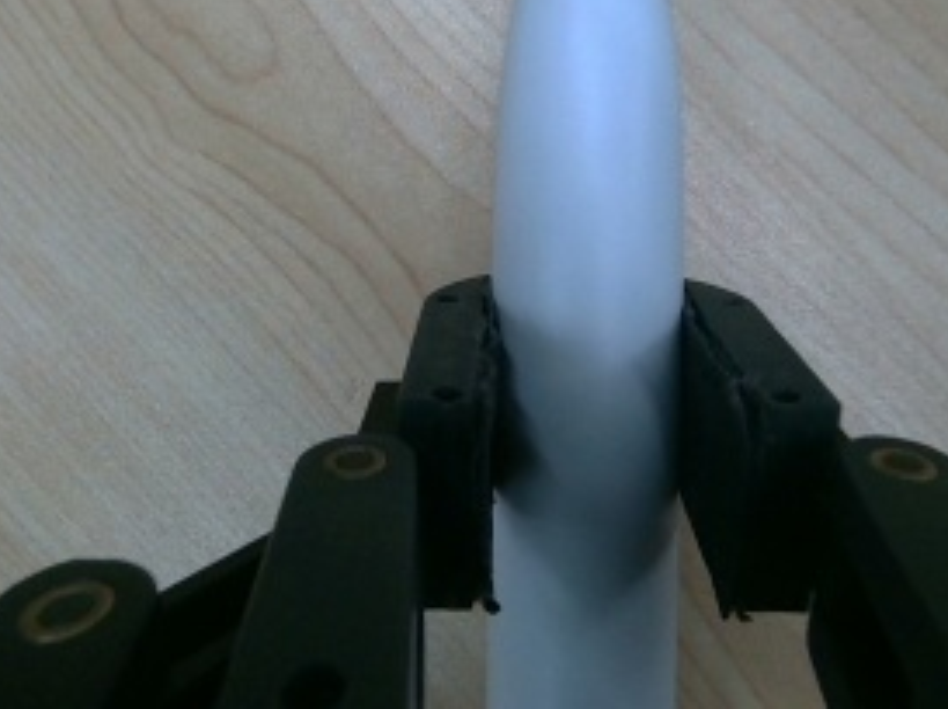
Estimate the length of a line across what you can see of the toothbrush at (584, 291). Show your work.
Actual size ≈ 2.1 cm
Edges: (494, 291), (678, 292)
Apparent size = sqrt((678 - 494)^2 + (292 - 291)^2) = 184 px
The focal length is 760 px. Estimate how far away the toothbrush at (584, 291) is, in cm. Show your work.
Distance = focal length * actual size / apparent size = 760 * 2.1 / 184 = 8.7 cm
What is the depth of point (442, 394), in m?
0.073
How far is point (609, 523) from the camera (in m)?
0.085
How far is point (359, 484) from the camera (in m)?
0.066
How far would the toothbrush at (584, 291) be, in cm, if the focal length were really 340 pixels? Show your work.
Distance = focal length * actual size / apparent size = 340 * 2.1 / 184 = 3.9 cm
